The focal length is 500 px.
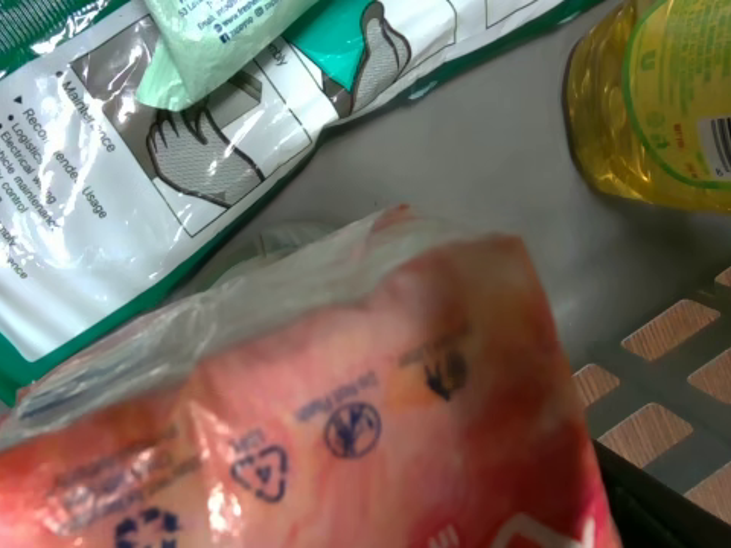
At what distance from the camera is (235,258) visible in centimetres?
13.7

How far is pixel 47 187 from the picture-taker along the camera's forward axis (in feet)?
0.370

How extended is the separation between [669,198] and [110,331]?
155mm

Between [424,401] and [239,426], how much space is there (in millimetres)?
19

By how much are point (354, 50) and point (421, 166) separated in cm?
4.1

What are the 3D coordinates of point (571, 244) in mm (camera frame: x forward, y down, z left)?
(165, -10, -66)

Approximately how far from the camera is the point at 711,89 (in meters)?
0.113

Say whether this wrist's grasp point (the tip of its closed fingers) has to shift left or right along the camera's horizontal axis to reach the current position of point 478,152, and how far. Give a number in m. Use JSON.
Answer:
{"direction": "right", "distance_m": 0.042}

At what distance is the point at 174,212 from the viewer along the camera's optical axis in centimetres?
11.9

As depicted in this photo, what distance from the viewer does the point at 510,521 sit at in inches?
2.17

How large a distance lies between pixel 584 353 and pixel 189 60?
0.460 feet

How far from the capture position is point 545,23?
14.1cm

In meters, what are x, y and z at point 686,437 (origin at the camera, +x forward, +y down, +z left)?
(0.124, 0.039, -0.077)

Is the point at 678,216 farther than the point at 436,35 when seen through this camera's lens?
Yes

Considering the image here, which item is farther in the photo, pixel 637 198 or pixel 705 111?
pixel 637 198

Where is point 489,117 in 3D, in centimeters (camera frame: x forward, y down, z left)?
(15.0, -4.6, -3.6)

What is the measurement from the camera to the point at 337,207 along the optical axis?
5.67 inches

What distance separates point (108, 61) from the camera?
111mm

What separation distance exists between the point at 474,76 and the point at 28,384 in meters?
0.152

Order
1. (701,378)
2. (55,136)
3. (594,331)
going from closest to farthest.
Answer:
(55,136) → (701,378) → (594,331)

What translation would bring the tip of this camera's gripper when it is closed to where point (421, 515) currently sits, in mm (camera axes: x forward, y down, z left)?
(-43, -9, -14)

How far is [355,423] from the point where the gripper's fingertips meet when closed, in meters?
0.049

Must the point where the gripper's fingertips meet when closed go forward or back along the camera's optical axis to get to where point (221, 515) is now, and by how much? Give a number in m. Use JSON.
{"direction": "back", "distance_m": 0.049}

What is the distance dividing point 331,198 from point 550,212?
0.071 meters

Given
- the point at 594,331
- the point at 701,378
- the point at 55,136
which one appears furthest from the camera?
the point at 594,331

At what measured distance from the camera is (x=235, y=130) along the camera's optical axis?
4.62 inches
